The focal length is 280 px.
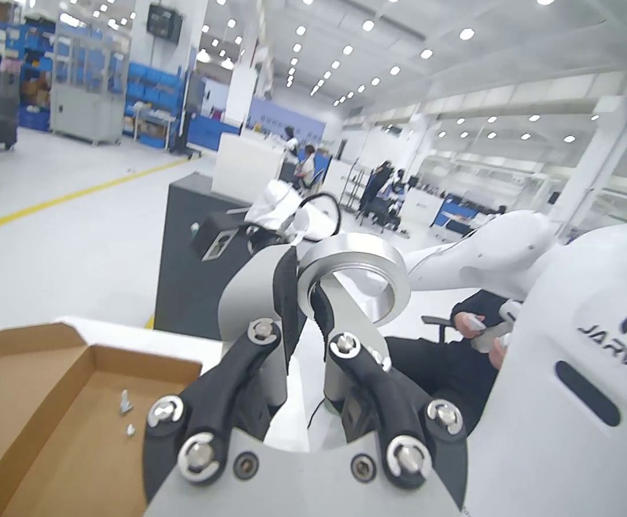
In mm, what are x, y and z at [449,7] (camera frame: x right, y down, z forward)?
(2483, -4579, 5002)

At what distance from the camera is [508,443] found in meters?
0.31

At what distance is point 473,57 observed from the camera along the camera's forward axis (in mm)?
6123

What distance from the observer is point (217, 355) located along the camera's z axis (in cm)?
65.5

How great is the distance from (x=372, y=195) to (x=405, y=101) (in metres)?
3.30

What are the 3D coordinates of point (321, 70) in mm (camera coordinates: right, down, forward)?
(185, -4648, 6938)

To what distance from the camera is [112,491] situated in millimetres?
352

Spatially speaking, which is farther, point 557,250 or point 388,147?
point 388,147

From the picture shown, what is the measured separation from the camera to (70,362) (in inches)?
17.49

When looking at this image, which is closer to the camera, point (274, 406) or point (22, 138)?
point (274, 406)

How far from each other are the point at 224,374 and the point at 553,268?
1.315 ft

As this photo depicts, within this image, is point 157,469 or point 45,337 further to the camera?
point 45,337

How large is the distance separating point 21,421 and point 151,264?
2098 millimetres

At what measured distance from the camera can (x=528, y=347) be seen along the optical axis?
0.996 feet

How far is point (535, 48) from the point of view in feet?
16.61

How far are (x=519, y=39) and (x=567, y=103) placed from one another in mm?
1547

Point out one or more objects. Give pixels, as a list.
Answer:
- ring (354, 278)

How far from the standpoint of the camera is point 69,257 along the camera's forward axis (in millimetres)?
1906
